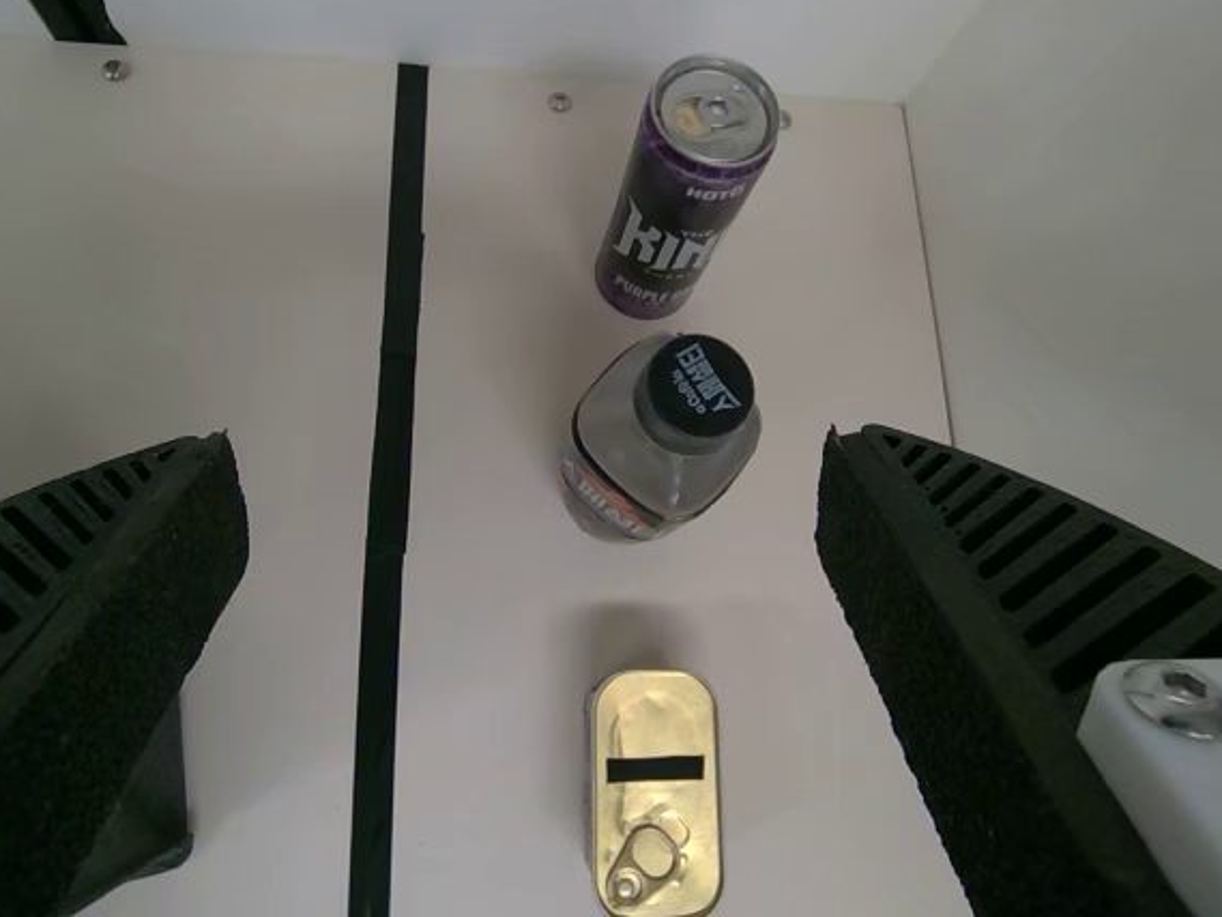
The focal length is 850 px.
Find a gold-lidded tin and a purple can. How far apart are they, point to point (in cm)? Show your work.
Gold-lidded tin: at (656, 789), depth ~ 36.0 cm
Purple can: at (686, 187), depth ~ 34.9 cm
Offset across the image ~ 25.4 cm
Depth offset = 36.0 - 34.9 = 1.1 cm
Total distance = sqrt(offset across the image**2 + depth offset**2) = sqrt(25.4**2 + 1.1**2) = 25.4 cm
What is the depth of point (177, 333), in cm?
43.6
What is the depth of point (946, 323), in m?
0.495
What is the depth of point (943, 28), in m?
0.484
